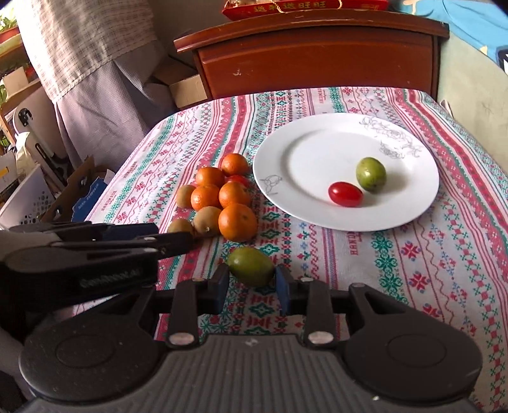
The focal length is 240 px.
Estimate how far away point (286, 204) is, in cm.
20.3
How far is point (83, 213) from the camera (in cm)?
44.8
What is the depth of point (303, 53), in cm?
32.1
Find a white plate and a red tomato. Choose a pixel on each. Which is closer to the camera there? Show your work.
White plate: pixel (304, 158), depth ≈ 25.7 cm
Red tomato: pixel (345, 193), depth ≈ 18.8 cm
Compare the depths: 18.8 < 25.7
Closer: red tomato
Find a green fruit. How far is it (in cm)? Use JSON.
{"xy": [370, 174], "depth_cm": 18.8}
